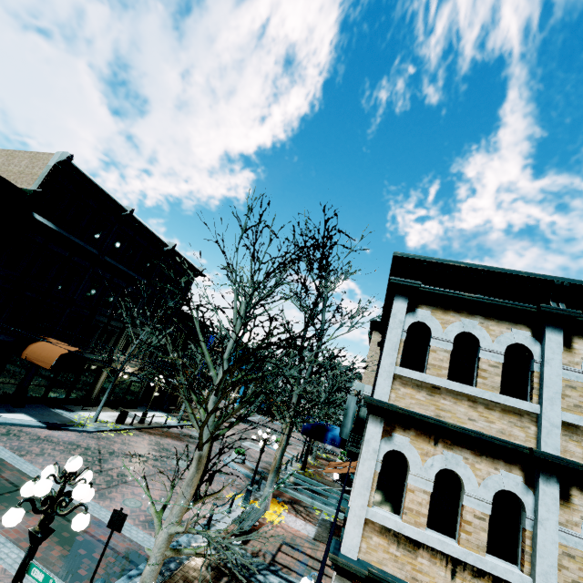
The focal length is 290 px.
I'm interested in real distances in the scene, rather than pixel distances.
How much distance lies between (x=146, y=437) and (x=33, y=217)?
15.3 meters

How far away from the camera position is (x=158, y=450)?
18.3 m

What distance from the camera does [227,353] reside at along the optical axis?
7.00 m

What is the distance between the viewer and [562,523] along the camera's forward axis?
5023 millimetres

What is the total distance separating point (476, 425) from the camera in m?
5.81

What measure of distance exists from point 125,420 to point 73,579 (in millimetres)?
14595

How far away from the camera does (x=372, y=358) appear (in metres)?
26.2

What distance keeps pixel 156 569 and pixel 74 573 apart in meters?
4.06

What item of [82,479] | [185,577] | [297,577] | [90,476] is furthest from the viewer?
[297,577]

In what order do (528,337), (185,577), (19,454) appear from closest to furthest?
(528,337)
(185,577)
(19,454)

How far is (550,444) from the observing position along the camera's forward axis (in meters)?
5.32

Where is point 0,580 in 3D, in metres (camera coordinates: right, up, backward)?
(-6.70, -6.66, -6.71)

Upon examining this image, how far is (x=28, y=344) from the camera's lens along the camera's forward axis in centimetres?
1638

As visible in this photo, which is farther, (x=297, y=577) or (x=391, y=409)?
(x=297, y=577)

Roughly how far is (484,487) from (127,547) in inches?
410

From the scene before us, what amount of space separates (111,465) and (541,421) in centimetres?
1721

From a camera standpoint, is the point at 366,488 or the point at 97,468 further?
the point at 97,468

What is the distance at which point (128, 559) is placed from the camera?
8617mm

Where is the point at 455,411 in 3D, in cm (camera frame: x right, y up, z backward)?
(336, -246, -598)

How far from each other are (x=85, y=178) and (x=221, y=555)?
68.9 ft

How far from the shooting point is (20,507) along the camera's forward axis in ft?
14.2

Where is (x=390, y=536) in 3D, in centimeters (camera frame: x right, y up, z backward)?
(186, -459, -547)
